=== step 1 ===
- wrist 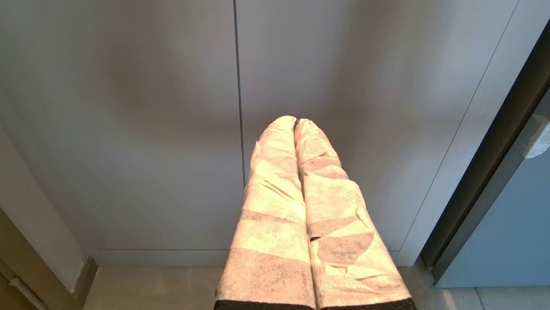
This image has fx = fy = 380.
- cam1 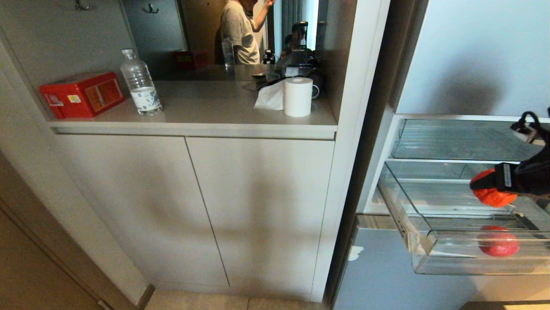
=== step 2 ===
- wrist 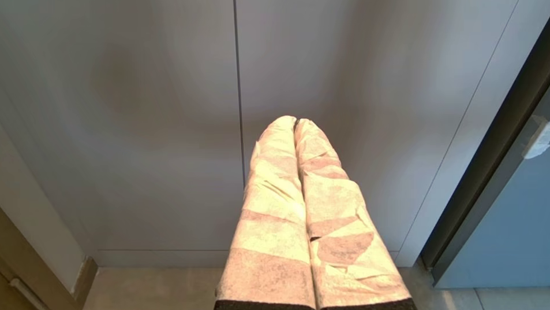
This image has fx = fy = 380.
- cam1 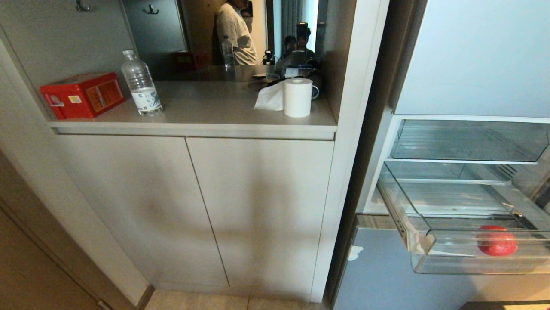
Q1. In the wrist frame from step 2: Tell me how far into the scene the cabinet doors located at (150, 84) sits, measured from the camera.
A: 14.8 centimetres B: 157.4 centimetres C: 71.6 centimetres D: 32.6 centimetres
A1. C

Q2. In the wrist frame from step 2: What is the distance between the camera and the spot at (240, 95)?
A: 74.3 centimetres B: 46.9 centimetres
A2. A

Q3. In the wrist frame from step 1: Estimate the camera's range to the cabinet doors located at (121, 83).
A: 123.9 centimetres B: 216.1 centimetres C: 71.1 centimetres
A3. C

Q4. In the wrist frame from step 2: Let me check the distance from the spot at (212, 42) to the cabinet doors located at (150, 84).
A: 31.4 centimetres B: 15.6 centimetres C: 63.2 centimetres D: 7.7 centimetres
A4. B

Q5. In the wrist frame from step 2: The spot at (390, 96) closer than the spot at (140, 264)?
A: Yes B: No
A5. A

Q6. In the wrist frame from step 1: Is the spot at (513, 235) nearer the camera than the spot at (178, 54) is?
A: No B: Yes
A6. A

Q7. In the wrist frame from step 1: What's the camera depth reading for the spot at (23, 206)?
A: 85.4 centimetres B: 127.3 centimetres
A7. A

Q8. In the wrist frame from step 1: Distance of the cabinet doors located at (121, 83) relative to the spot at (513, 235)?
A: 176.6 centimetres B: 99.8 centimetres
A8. B

